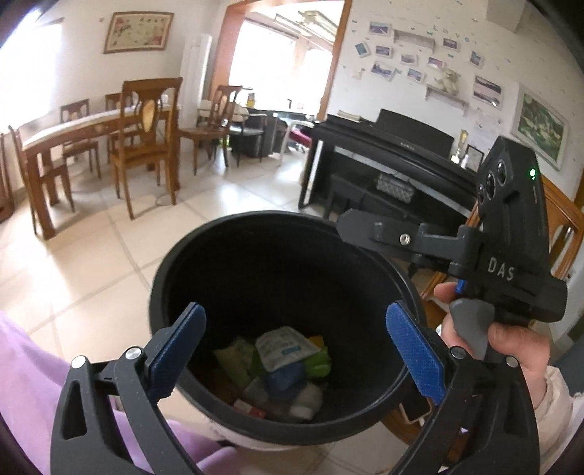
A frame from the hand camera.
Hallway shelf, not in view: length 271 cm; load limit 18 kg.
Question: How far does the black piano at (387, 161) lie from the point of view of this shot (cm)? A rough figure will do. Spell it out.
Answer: one hundred twenty-three centimetres

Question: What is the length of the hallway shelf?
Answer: The hallway shelf is 271 cm long.

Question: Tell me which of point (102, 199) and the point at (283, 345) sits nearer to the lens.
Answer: the point at (283, 345)

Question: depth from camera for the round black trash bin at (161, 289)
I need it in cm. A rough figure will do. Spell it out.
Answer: seventeen centimetres

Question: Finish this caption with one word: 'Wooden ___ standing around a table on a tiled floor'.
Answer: Chairs

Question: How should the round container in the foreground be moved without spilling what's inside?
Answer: Grip it firmly by the rim and keep it upright while moving it slowly.

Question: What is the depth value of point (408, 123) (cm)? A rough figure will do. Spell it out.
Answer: one hundred thirty centimetres

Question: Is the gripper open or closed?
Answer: It is open.

